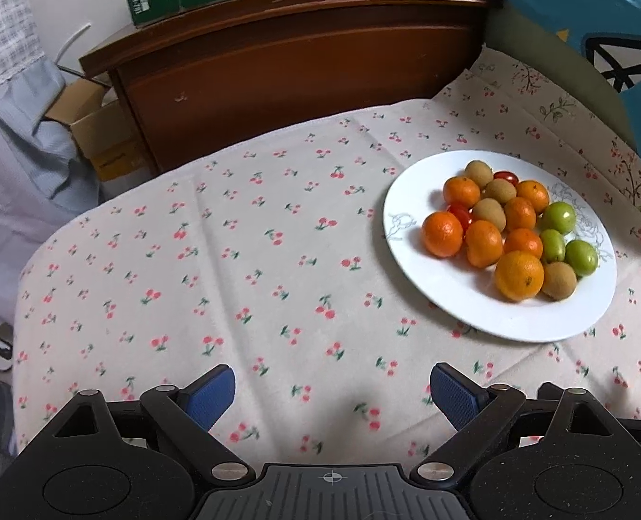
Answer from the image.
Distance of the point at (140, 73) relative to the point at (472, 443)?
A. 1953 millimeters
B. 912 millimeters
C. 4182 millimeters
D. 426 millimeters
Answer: D
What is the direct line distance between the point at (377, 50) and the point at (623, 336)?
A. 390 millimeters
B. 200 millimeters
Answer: A
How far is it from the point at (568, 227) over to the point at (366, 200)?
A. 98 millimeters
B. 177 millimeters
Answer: B
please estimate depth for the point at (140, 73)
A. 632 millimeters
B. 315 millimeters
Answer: B
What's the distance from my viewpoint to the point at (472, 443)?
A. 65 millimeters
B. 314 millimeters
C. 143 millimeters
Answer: A
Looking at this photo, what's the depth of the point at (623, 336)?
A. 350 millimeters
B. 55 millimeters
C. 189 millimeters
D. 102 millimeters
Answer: C
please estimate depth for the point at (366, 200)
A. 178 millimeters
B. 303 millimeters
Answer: B
